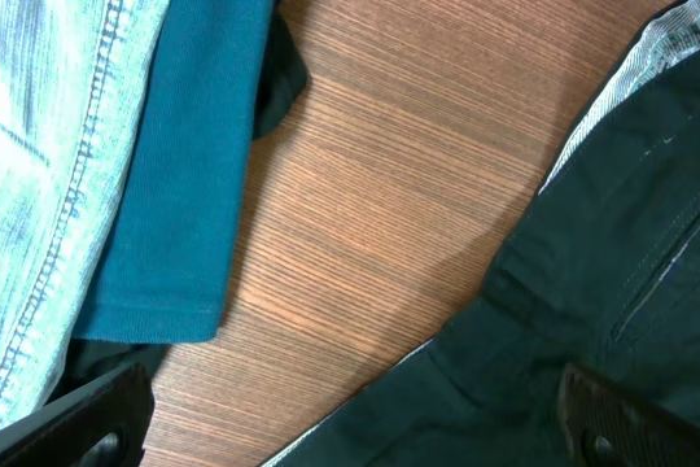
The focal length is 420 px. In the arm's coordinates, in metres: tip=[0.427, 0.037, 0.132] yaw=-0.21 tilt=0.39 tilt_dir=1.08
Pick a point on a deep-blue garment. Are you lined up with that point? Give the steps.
Deep-blue garment: at (154, 300)
Spot straight below the gripper: (328, 274)
Error right in the image ~ -0.087 m
Error up in the image ~ -0.009 m
Image right, in the arm's axes = (cos(yaw), sin(yaw)) = (cos(-0.21), sin(-0.21)) = (0.978, -0.208)
Image up, in the arm's axes = (-sin(yaw), cos(yaw)) = (0.208, 0.978)
Move = error right * image right + error up * image up = -0.087 * (0.978, -0.208) + (-0.009) * (0.208, 0.978) = (-0.087, 0.009) m
New position = tip + move = (0.427, 0.037) + (-0.087, 0.009) = (0.340, 0.046) m
Distance to move = sqrt((-0.087)**2 + 0.009**2) = 0.087 m
Lined up (within 0.02 m)? 0.087 >= 0.02, so no
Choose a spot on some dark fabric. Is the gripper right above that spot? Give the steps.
Dark fabric: at (626, 286)
Spot straight below the gripper: (328, 274)
Error right in the image ~ 0.184 m
Error up in the image ~ -0.010 m
Image right, in the arm's axes = (cos(yaw), sin(yaw)) = (cos(-0.21), sin(-0.21)) = (0.978, -0.208)
Image up, in the arm's axes = (-sin(yaw), cos(yaw)) = (0.208, 0.978)
Move = error right * image right + error up * image up = 0.184 * (0.978, -0.208) + (-0.010) * (0.208, 0.978) = (0.178, -0.048) m
New position = tip + move = (0.427, 0.037) + (0.178, -0.048) = (0.605, -0.011) m
Distance to move = sqrt(0.178**2 + (-0.048)**2) = 0.184 m
Lined up (within 0.02 m)? 0.184 >= 0.02, so no
